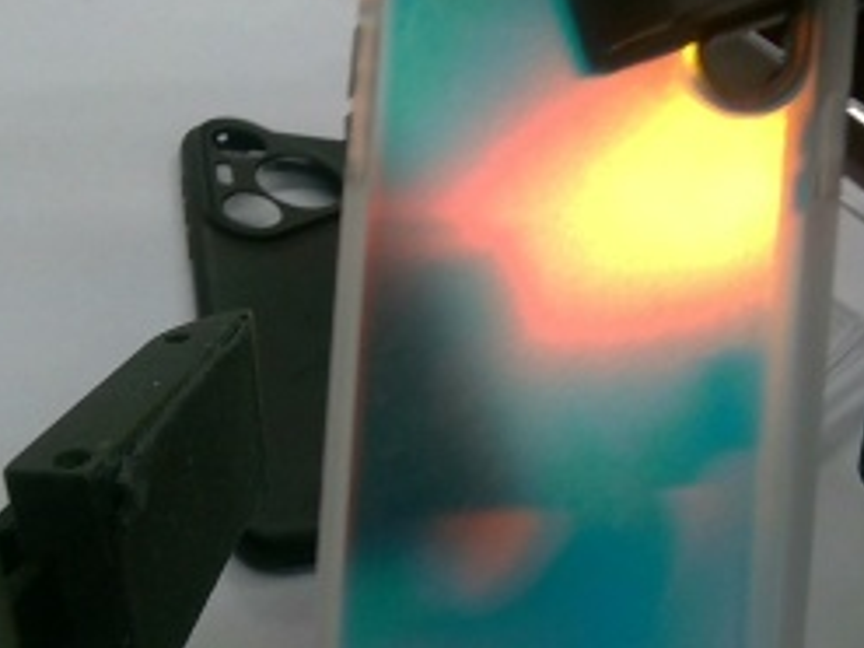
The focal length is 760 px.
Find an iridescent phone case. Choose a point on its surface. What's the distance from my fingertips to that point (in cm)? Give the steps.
Where the fingertips would meet: at (554, 357), depth ≈ 11.2 cm
Iridescent phone case: at (592, 215), depth ≈ 11.1 cm
Ahead = object depth - fingertip depth = 11.1 - 11.2 = -0.1 cm
Right of the fingertips ≈ 0.6 cm
Down from the fingertips ≈ -2.1 cm
Total distance = √(ahead² + right² + down²) = √((-0.1)² + 0.6² + (-2.1)²) = 2.2 cm
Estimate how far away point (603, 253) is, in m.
0.111
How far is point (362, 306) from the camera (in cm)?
10.6
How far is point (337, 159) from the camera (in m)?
0.272
